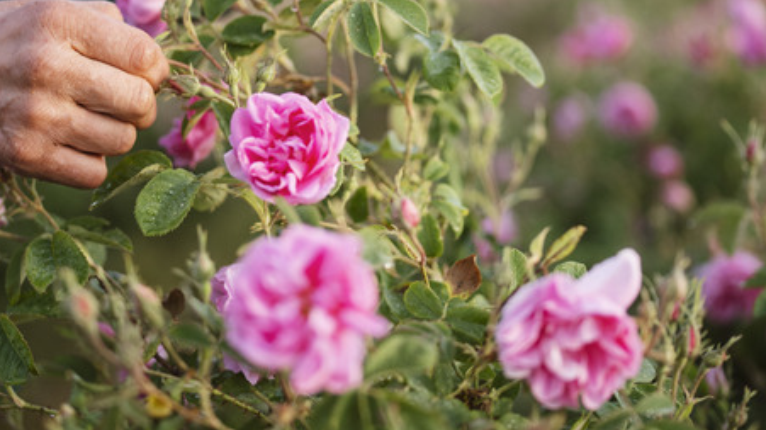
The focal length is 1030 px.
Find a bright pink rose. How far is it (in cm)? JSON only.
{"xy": [306, 308], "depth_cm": 39.3}
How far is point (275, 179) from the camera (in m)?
0.475
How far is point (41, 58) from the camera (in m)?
0.532
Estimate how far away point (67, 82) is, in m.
0.539
